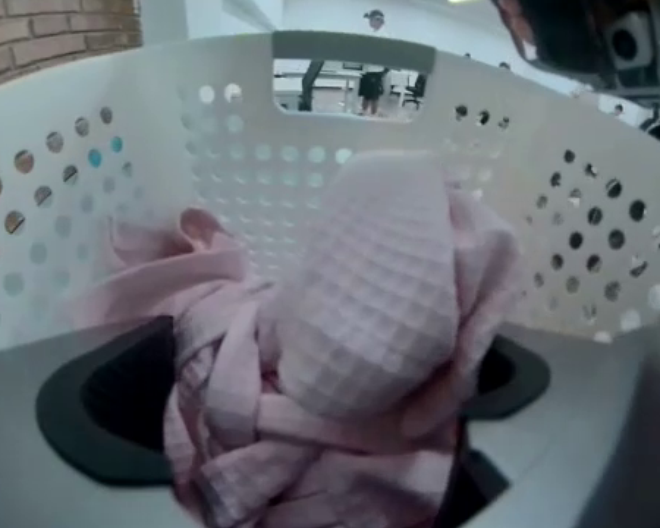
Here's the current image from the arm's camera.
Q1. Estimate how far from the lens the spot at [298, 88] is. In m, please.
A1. around 1.018 meters

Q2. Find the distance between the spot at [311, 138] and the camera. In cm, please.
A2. around 10.4 centimeters

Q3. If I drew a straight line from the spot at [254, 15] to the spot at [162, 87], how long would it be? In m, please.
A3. around 2.940 meters

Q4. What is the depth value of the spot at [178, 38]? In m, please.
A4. around 0.412 meters

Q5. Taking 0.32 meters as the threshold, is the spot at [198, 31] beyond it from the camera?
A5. yes

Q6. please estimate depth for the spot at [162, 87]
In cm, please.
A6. around 7.3 centimeters

